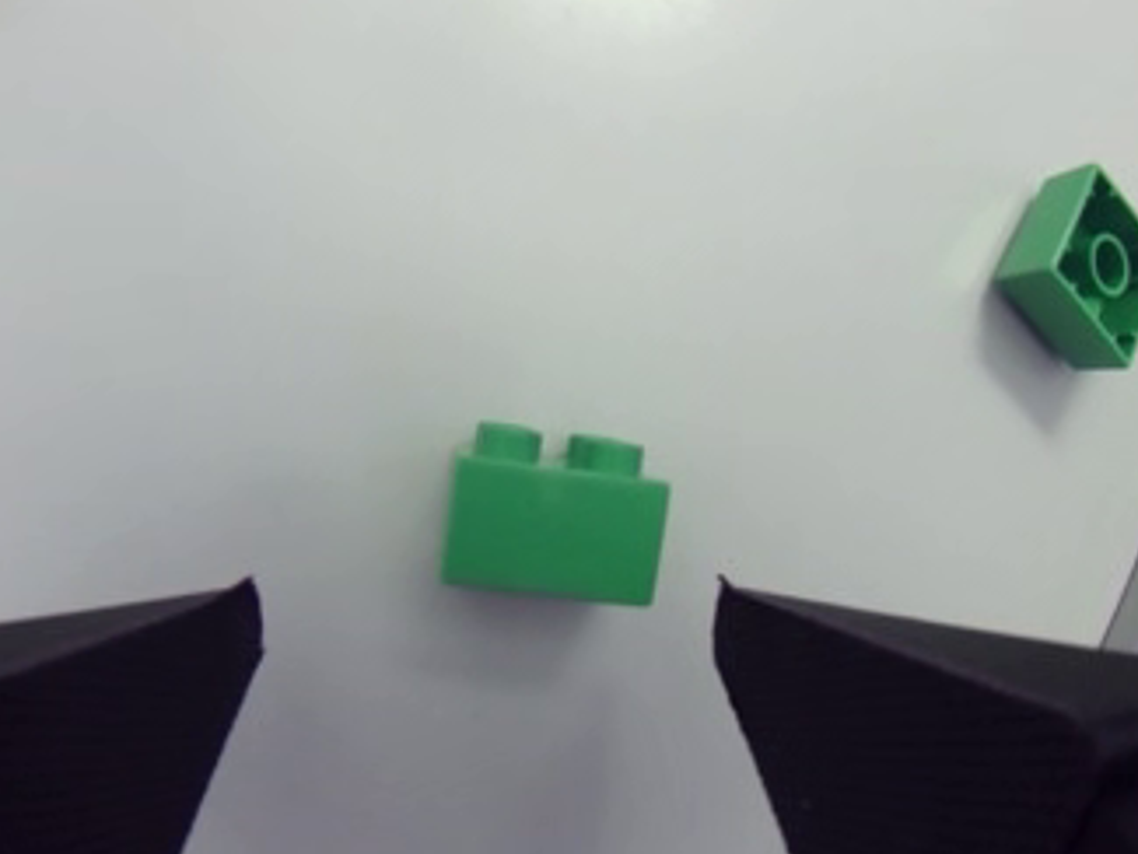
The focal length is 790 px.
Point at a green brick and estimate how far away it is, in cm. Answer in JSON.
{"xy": [554, 512], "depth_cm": 11.3}
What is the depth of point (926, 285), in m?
0.15
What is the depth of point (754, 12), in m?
0.14
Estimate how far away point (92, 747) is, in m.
0.06
